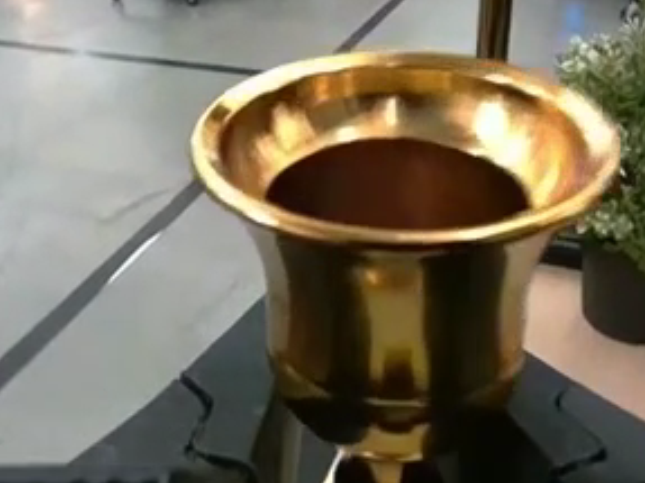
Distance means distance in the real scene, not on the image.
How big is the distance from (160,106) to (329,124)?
2.948 meters

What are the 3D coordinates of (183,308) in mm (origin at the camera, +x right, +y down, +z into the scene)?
(-358, 170, 1860)

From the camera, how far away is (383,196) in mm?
88

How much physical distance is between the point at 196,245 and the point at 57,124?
43.38 inches

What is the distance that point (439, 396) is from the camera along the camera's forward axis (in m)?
0.071

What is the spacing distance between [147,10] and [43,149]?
163.5 cm

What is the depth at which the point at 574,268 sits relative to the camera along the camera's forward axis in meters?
0.565

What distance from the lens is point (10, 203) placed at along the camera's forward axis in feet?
7.666

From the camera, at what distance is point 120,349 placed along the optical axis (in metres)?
1.742

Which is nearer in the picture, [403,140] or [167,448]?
[167,448]

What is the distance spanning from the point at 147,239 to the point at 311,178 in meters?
2.105

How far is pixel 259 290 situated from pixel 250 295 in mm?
29

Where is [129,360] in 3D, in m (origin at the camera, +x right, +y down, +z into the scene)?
(-0.456, 0.278, 1.711)

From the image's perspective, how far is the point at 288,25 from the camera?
364.7 centimetres

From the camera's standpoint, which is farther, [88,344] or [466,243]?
[88,344]

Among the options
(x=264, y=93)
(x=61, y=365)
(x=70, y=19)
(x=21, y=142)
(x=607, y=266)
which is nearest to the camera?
(x=264, y=93)

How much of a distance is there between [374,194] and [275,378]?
26 millimetres

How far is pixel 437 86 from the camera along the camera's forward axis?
0.087m

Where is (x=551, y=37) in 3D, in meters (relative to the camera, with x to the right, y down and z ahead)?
(1.038, -0.933, 3.306)

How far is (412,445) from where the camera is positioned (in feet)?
0.247

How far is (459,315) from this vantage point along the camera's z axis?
6.6cm

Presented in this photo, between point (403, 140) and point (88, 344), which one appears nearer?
point (403, 140)

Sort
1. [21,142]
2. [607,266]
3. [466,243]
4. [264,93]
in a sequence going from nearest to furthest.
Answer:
1. [466,243]
2. [264,93]
3. [607,266]
4. [21,142]
